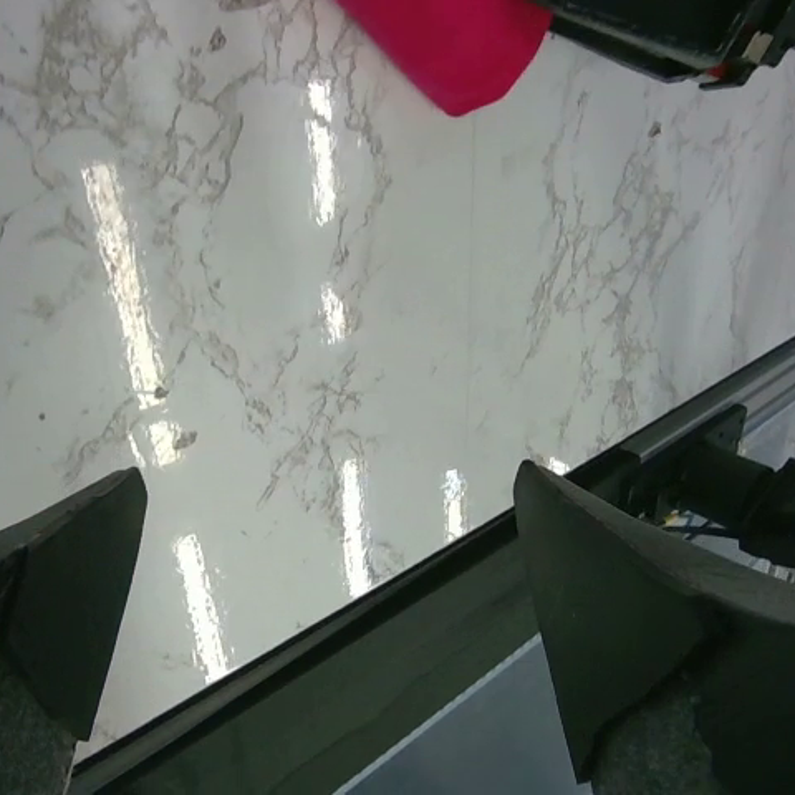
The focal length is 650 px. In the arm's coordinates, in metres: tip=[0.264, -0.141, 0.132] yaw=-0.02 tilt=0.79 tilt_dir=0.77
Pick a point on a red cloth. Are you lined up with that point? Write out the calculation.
Red cloth: pixel (462, 50)
Going straight down, the gripper lands at: (139, 357)
Gap right in the image ≈ 0.128 m
Gap up in the image ≈ 0.110 m
Image right, in the arm's axes = (cos(yaw), sin(yaw)) = (cos(-0.02), sin(-0.02)) = (1.000, -0.020)
Image up, in the arm's axes = (-sin(yaw), cos(yaw)) = (0.020, 1.000)
Move = gap right * image right + gap up * image up = 0.128 * (1.000, -0.020) + 0.110 * (0.020, 1.000) = (0.130, 0.107) m
New position = tip + move = (0.264, -0.141) + (0.130, 0.107) = (0.394, -0.034) m
Length of the move = sqrt(0.130^2 + 0.107^2) = 0.168 m
Lined up (within 0.02 m)? 0.168 >= 0.02, so no
